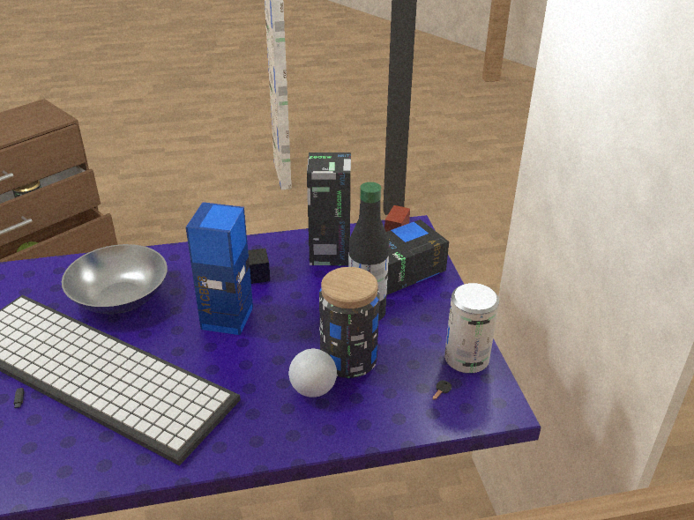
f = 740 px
Question: Range to the keyboard at pixel [109, 379] (cm)?
Answer: 105

Question: Can you tell how far the bottle at pixel [371, 241] is from the camera (cm)?
Answer: 108

Question: From where this photo was taken, how far away is the spot at pixel [675, 204] (cm)?
Answer: 95

Question: What's the z-distance of the spot at pixel [211, 391] from the camera (cm)?
Answer: 103

Question: Checking: how far is the box at pixel [220, 267] from my camera right now (cm)?
Answer: 107

